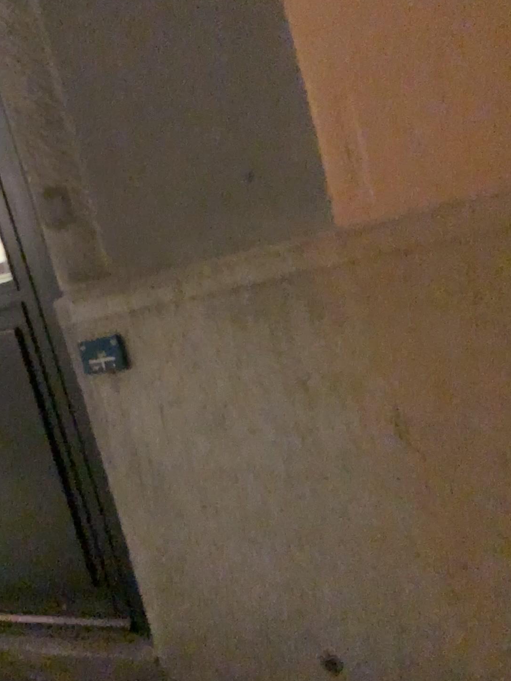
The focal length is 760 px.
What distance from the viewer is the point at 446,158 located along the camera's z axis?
1.16 m

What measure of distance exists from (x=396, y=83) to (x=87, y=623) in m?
1.42

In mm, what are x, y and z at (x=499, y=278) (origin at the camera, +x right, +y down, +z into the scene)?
(366, -93, 1151)

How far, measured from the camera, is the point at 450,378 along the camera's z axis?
4.03 ft

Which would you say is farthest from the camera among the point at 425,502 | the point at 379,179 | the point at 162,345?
the point at 162,345

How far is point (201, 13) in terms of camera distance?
1.28 meters

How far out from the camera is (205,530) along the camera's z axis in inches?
60.3

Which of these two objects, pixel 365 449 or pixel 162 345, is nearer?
pixel 365 449

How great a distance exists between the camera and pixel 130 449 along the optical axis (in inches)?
61.9

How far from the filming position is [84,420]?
5.38 ft

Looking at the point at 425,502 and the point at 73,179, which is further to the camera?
the point at 73,179

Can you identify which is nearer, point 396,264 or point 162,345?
point 396,264

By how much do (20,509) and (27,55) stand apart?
1054mm

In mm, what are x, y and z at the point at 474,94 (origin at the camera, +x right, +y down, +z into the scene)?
(320, -360, 1116)

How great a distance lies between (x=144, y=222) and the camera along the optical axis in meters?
1.44

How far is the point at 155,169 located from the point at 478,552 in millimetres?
876

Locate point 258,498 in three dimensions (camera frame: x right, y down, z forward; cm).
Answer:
(1, 30, 145)

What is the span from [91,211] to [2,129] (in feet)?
0.91

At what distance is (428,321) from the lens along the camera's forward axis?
1.22 metres

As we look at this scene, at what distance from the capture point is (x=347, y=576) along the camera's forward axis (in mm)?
1409

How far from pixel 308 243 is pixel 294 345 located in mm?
183

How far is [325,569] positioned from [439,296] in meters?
0.56

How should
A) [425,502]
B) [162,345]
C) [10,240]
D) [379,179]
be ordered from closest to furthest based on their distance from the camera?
[379,179]
[425,502]
[162,345]
[10,240]
